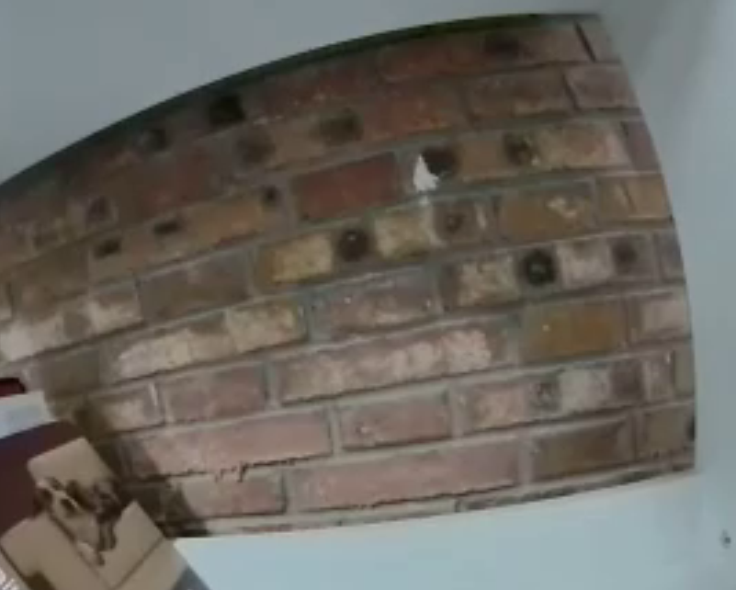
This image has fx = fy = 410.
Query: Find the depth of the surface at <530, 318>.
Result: 441mm.
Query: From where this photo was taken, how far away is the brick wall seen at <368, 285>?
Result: 434mm.
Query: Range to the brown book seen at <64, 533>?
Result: 214mm.
